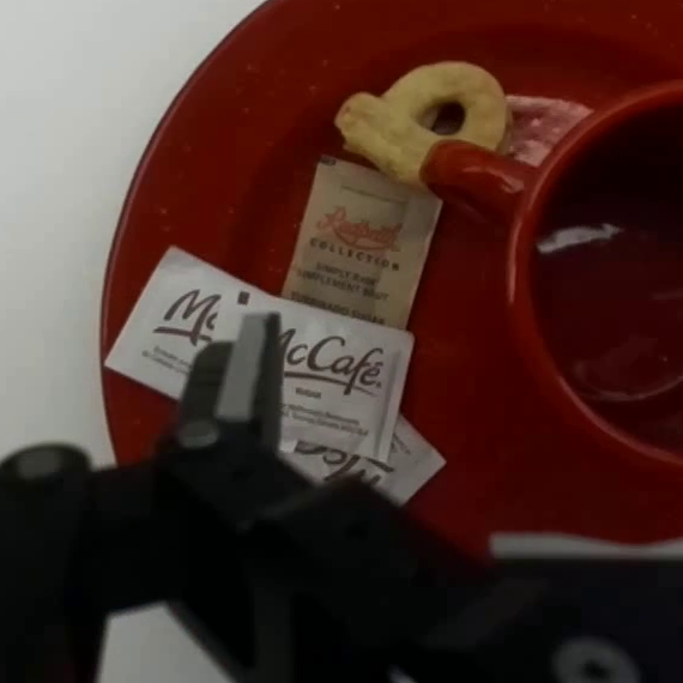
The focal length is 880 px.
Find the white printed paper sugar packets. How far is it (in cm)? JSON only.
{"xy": [336, 379], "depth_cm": 26.8}
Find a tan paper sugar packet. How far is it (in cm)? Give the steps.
Pixel: (363, 239)
Opposite edges: (343, 313), (381, 174)
Size in the image = sqrt((381 - 343)**2 + (313 - 174)**2) = 144 px
True size ~ 4.6 cm
Distance = focal length * true size / size in the image = 880 * 4.6 / 144 = 28.1 cm
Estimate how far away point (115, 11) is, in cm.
29.7
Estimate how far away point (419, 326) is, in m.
0.280
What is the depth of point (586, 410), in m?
0.188
